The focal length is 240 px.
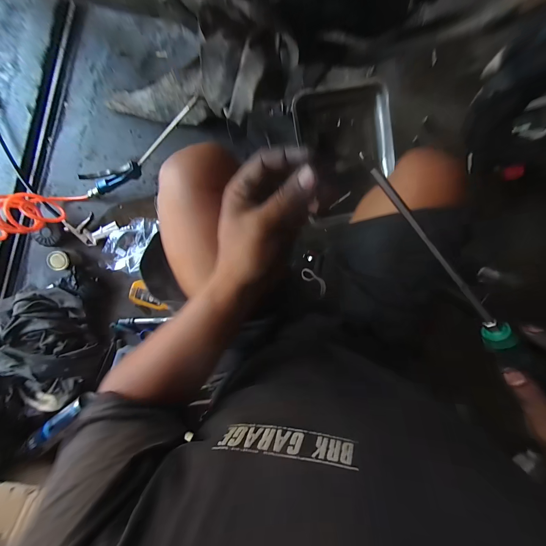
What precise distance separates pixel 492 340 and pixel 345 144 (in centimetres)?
60.7

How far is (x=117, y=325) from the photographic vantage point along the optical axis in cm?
66.6

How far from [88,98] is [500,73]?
87.8 cm

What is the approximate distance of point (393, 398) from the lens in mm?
248

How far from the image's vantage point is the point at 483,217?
2.573 feet

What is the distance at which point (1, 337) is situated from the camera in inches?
23.33

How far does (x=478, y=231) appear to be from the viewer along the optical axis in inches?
31.48

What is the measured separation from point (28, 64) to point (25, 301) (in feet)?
1.920

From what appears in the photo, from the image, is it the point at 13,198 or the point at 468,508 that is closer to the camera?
the point at 468,508

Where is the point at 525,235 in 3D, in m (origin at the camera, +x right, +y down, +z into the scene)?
(0.763, -0.114, 0.719)

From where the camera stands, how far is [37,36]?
583 mm

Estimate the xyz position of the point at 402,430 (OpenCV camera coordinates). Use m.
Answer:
(0.128, 0.156, 0.235)

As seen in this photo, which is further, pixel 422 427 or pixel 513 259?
pixel 513 259

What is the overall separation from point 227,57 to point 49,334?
2.361 feet

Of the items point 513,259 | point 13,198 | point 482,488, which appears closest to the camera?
point 482,488

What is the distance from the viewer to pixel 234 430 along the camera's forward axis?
0.172m

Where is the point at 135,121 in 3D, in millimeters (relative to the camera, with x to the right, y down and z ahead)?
(-351, -386, 606)

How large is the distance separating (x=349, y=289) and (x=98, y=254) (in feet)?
2.143

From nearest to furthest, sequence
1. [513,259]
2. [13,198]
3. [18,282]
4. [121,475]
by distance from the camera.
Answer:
[121,475] → [13,198] → [18,282] → [513,259]

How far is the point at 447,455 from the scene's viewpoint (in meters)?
0.214

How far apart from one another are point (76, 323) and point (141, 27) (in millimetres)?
766

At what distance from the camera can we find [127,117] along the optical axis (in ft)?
1.980

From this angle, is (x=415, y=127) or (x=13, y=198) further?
(x=415, y=127)
